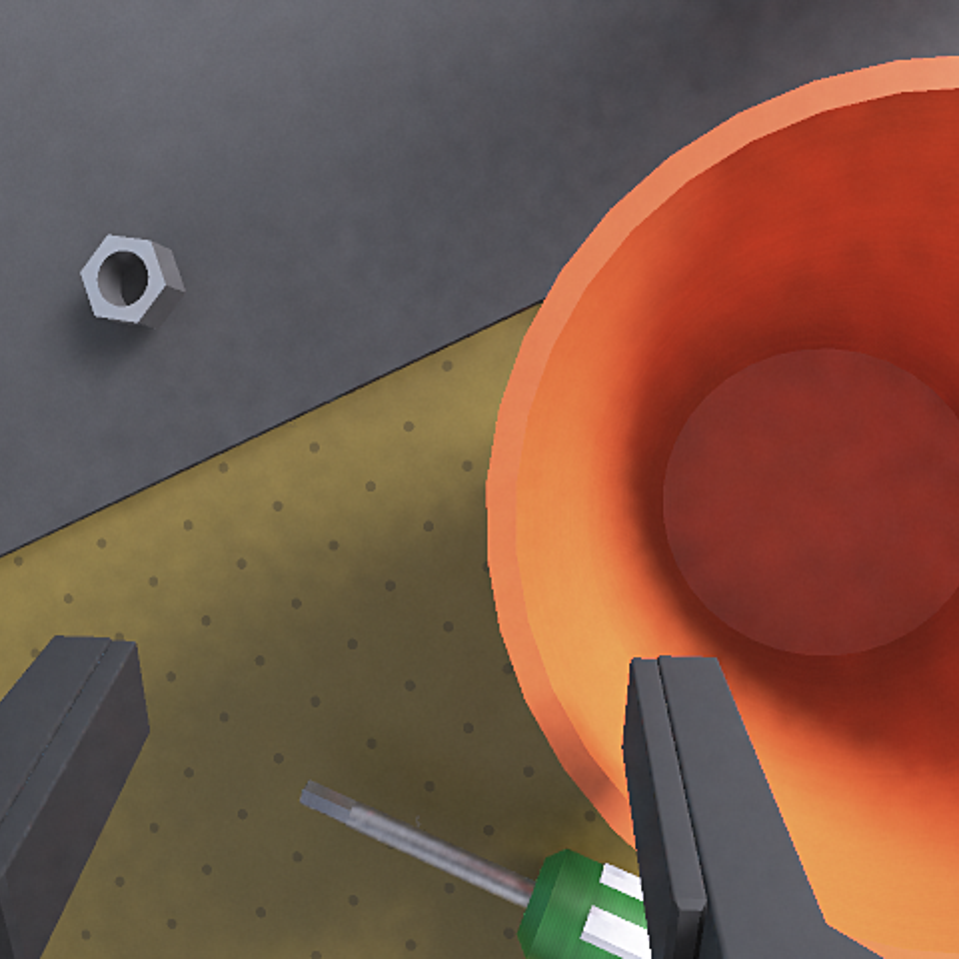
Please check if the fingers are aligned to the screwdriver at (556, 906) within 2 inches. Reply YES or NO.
NO

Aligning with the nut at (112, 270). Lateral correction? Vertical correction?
2.7 inches to the left, 0.3 inches up

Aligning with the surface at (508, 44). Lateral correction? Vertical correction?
0.4 inches to the right, 1.9 inches up

